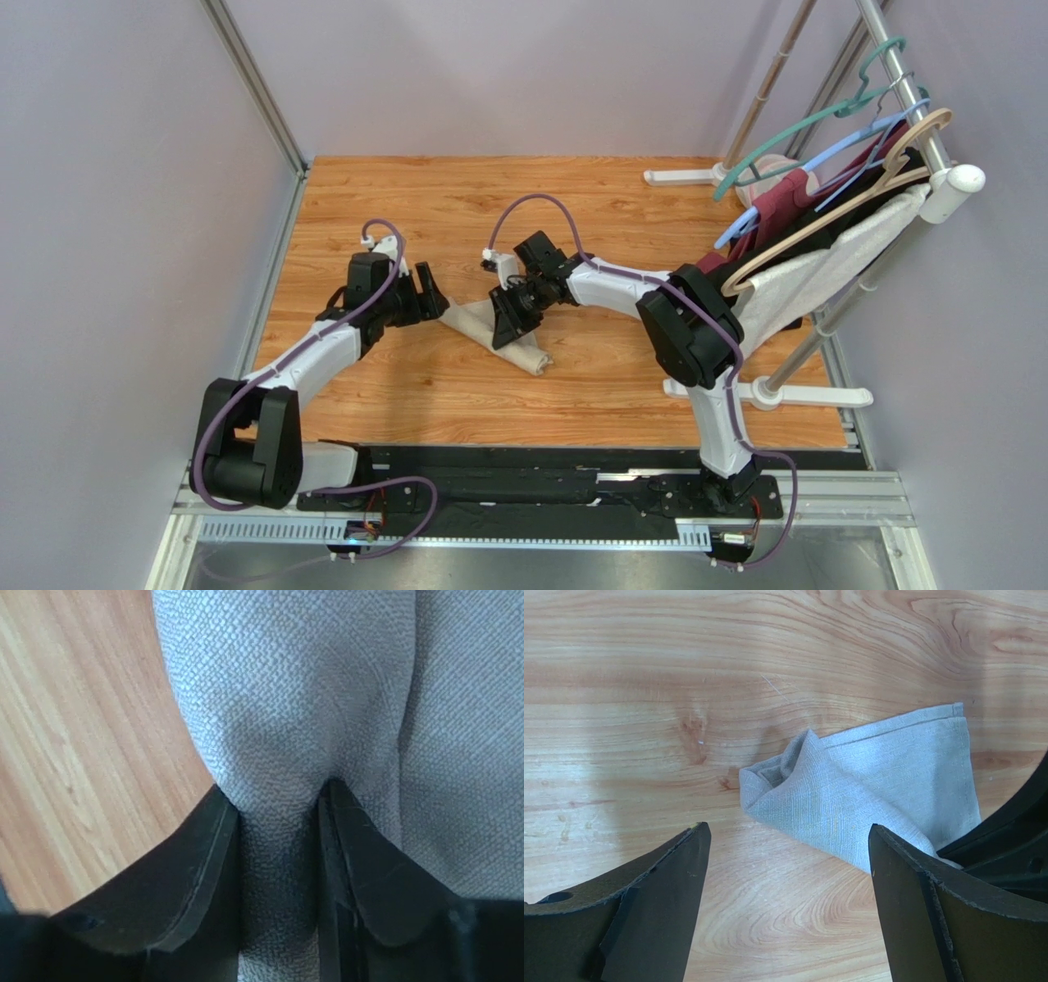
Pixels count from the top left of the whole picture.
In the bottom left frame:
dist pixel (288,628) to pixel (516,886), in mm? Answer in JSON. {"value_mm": 73}
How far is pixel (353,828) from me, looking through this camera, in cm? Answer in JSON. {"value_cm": 11.0}
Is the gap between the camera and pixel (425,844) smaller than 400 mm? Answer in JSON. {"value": true}
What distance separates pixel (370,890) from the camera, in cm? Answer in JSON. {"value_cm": 8.4}
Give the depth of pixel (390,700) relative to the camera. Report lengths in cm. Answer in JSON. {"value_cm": 13.2}
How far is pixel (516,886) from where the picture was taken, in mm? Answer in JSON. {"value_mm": 140}
